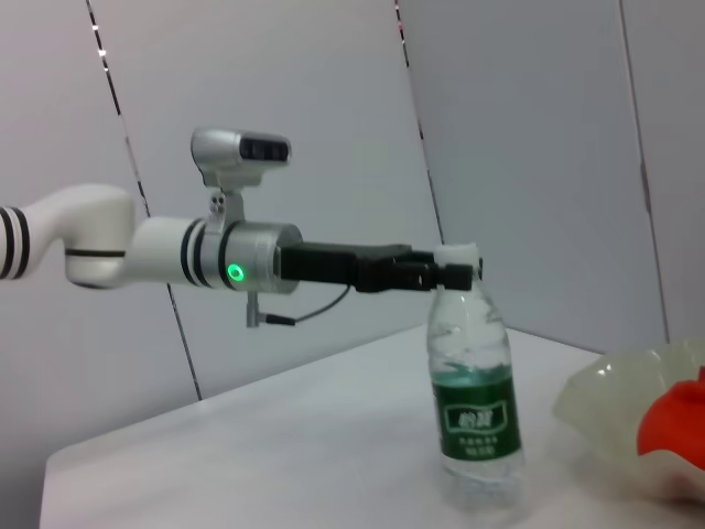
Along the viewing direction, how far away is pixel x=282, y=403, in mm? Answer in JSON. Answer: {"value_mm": 812}
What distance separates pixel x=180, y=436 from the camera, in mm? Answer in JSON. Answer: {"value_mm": 781}
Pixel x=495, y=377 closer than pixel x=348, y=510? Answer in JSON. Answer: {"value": true}
